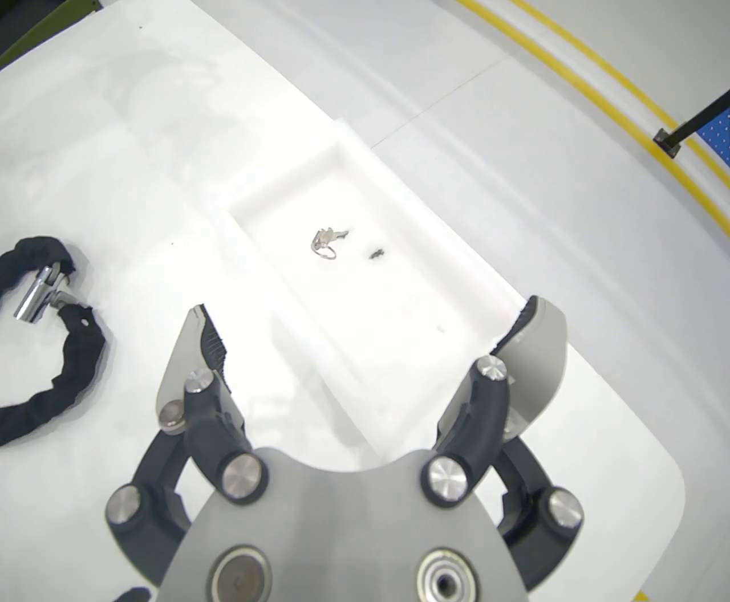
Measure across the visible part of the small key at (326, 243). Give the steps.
True size ≈ 3.0 cm
Edges: (320, 256), (333, 230)
Size in pixels = sqrt((333 - 320)^2 + (256 - 230)^2) = 29 px
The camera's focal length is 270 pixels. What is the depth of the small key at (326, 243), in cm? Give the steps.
Depth = focal length * true size / size in pixels = 270 * 3.0 / 29 = 27.9 cm
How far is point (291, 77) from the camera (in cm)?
110.1
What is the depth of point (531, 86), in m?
1.20
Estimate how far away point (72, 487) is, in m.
0.21
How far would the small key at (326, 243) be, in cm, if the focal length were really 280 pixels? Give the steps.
Depth = focal length * true size / size in pixels = 280 * 3.0 / 29 = 29.0 cm
